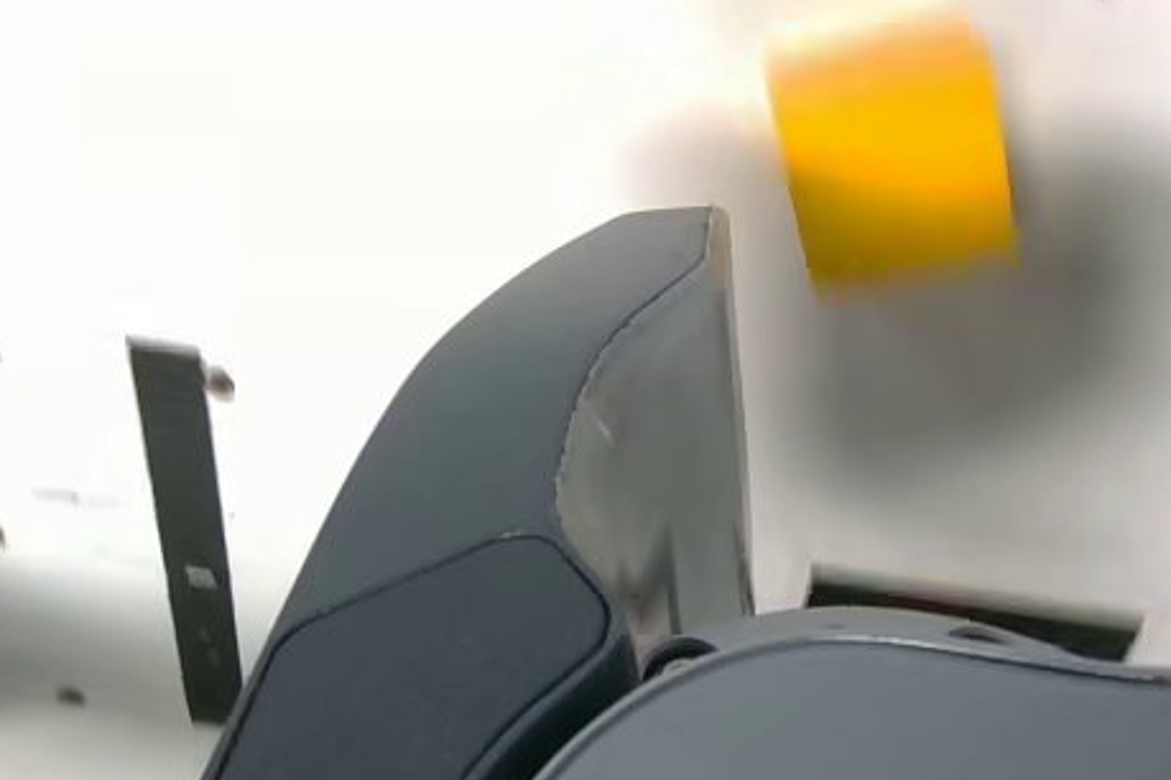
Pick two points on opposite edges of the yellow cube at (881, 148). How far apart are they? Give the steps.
True size ≈ 4.0 cm
Edge pixels: (783, 162), (1001, 132)
Size in the image = √((1001 − 783)² + (162 − 132)²) = 220 px
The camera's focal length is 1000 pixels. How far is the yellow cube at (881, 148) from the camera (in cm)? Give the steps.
Depth = focal length × true size ÷ size in the image = 1000 × 4.0 ÷ 220 = 18.2 cm
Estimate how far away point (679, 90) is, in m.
0.220
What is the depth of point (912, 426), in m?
0.258
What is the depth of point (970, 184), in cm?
18.6
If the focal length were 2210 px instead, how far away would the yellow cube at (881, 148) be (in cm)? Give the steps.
Depth = focal length × true size ÷ size in the image = 2210 × 4.0 ÷ 220 = 40.2 cm
